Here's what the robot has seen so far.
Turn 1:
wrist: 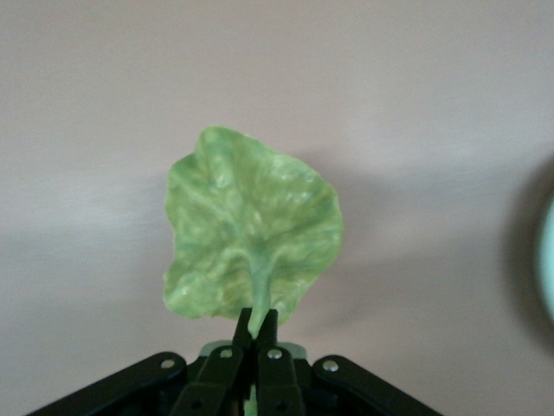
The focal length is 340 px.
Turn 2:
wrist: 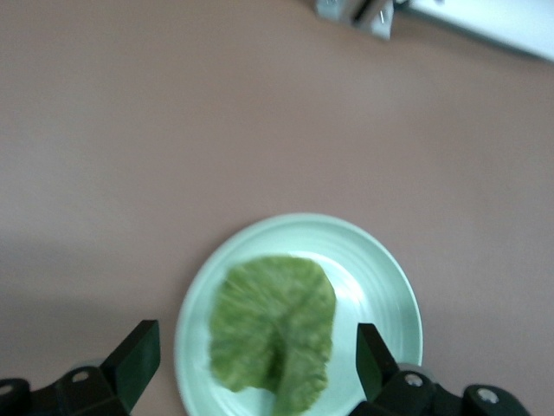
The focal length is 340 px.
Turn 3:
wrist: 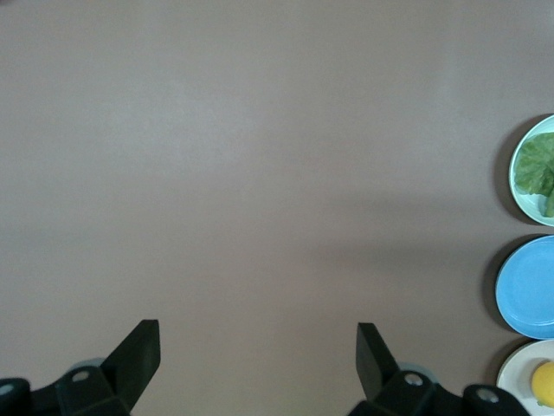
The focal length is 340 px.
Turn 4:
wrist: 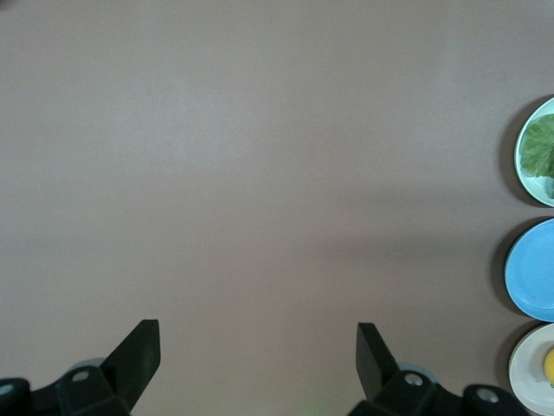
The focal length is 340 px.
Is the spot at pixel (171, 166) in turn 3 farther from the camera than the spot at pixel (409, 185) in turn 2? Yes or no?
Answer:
Yes.
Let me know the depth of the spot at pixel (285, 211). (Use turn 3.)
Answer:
61.8 centimeters.
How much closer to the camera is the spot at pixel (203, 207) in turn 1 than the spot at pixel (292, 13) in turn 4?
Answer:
41.9 centimeters.
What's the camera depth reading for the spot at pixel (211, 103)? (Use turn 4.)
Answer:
59.6 centimeters.
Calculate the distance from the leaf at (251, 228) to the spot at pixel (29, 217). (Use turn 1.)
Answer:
19.9 centimeters.
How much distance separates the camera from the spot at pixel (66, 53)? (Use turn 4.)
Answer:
58.9 centimeters.
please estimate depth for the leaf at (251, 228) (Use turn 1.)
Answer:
15.0 centimeters.
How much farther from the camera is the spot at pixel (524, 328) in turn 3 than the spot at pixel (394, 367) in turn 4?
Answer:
51.2 centimeters.
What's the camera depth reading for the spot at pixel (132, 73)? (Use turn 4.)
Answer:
59.1 centimeters.
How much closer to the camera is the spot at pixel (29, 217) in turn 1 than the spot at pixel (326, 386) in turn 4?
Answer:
42.8 centimeters.
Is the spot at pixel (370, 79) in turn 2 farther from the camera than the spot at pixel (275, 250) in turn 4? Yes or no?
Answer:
No.
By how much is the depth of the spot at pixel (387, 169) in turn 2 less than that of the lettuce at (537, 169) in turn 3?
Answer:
26.6 centimeters.
